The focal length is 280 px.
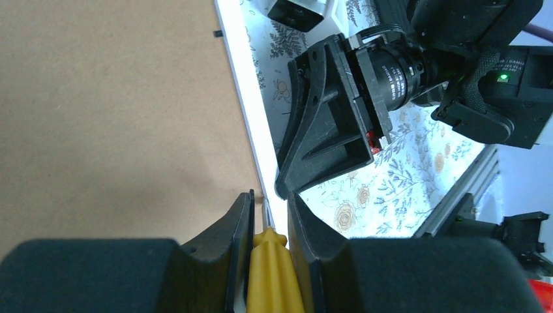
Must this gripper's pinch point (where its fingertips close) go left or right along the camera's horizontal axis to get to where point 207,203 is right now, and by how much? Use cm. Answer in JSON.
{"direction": "left", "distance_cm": 4.8}

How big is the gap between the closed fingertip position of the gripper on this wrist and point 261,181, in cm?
7.4

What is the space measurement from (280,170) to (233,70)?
0.277ft

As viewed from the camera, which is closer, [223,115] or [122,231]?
[122,231]

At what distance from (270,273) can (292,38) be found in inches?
9.15

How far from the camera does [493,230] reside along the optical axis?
0.451 metres

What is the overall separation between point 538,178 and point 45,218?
2.898 feet

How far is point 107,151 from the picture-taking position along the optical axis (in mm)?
160

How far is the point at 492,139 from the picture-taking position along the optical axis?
0.241m

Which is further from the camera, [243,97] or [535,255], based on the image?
[535,255]

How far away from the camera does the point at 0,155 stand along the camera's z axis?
0.133 meters

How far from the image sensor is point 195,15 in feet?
0.626

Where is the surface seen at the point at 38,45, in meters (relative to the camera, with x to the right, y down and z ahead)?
(-0.120, -0.057, 0.139)

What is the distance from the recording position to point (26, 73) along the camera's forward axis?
137mm

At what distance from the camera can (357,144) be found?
0.225 metres

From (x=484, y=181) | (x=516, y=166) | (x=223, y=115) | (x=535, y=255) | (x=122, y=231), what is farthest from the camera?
(x=516, y=166)

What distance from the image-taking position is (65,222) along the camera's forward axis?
15.0 centimetres

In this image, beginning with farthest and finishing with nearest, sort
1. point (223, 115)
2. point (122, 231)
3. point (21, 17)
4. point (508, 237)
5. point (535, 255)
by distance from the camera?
1. point (508, 237)
2. point (535, 255)
3. point (223, 115)
4. point (122, 231)
5. point (21, 17)

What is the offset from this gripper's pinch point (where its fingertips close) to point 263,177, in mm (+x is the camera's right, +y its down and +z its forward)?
(-9, -5, 71)

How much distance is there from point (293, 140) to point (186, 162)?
0.083m

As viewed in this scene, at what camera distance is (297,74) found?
24.5cm

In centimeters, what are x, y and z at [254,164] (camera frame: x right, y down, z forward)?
(-1.8, 0.4, 22.0)

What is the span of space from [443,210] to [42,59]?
54.9 centimetres

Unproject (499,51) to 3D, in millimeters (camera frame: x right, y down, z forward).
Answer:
(169, -83, 212)

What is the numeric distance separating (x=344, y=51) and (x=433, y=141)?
1.098ft

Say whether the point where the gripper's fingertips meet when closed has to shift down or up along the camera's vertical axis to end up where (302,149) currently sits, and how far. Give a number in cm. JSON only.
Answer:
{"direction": "up", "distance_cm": 2.7}
